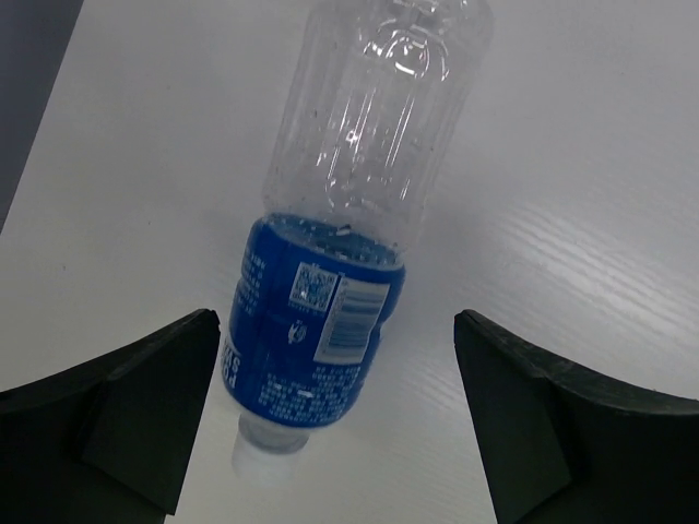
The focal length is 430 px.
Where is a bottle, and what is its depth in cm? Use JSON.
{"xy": [387, 68], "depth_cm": 18.2}
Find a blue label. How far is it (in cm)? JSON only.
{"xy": [319, 286], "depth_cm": 14.4}
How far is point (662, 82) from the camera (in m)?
0.18
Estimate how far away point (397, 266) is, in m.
0.16
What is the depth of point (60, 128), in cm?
20.0
